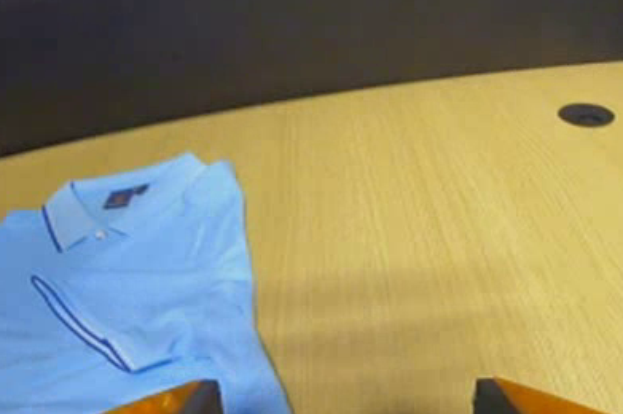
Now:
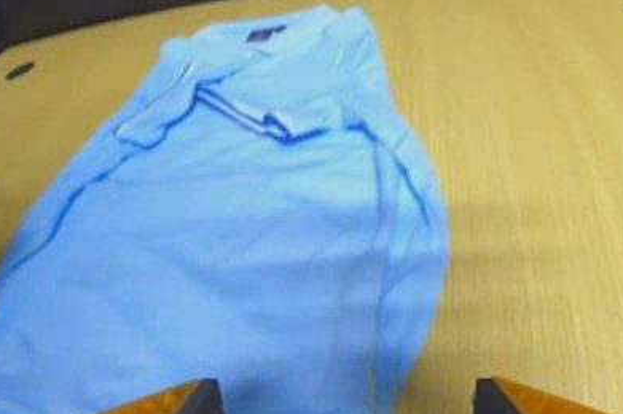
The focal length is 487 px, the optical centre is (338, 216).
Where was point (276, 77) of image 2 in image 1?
[124, 272]
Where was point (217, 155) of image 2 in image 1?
[57, 393]
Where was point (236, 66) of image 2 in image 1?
[84, 252]
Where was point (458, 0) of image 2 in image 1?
[349, 128]
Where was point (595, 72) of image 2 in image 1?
[524, 232]
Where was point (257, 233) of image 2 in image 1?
out of view
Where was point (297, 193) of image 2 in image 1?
out of view
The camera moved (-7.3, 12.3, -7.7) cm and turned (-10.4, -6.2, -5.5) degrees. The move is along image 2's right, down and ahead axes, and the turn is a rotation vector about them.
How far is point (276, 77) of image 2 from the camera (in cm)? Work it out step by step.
In image 1: (124, 272)
Lens distortion: too large to triangulate
Depth by eye ≈ 45.4 cm
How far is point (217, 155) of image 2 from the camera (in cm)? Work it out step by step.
In image 1: (57, 393)
Lens distortion: too large to triangulate
Depth by eye ≈ 37.8 cm
